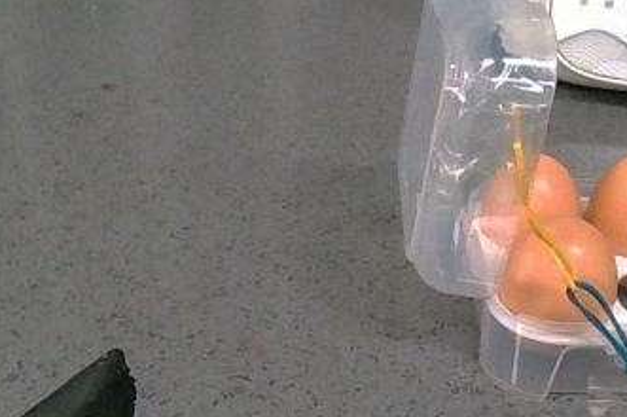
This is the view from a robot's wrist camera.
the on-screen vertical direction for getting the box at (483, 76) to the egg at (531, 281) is down
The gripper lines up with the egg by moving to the right.
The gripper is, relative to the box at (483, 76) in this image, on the left.
